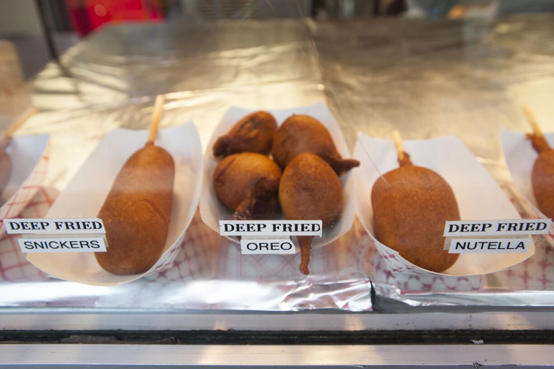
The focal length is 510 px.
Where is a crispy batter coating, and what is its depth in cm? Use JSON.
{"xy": [138, 212], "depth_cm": 45.8}
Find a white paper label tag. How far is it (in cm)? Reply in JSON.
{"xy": [270, 227], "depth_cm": 41.4}
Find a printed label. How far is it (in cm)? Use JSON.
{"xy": [497, 228], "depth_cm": 40.8}
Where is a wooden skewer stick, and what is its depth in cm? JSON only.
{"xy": [156, 118], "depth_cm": 60.0}
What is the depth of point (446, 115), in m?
0.71
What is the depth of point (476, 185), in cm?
52.5
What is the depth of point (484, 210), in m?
0.49
